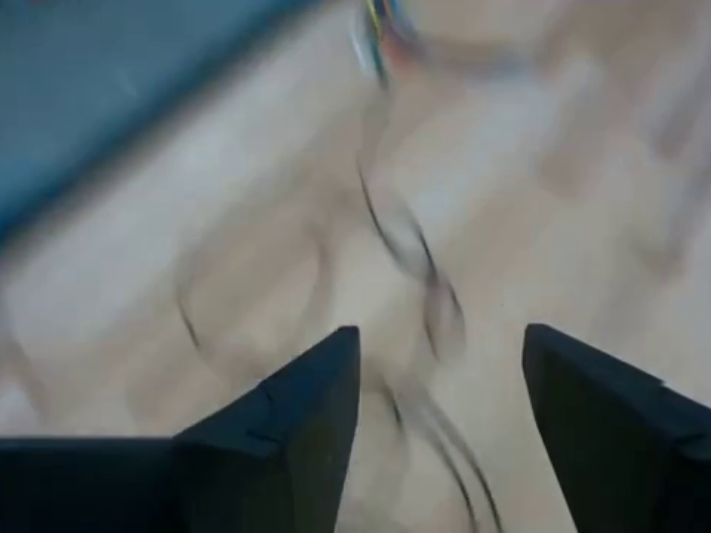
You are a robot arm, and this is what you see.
At what distance from the camera does the point at 542,489 appear? Answer: 271 mm
How far away from the viewer does the point at 242,145 sit? Answer: 452 mm
Calculate the distance from the point at 289,384 to the point at 646,390. Answer: 54 mm
What's the camera depth reading for the point at 219,125? Answer: 471 mm
Of the point at 446,166 and the point at 646,390, which has the smaller depth? Answer: the point at 646,390
How much more depth does the point at 502,286 have than the point at 289,384? Answer: 264 mm
For the log: distance between the point at 242,145 and the point at 219,125? Answer: 40 mm
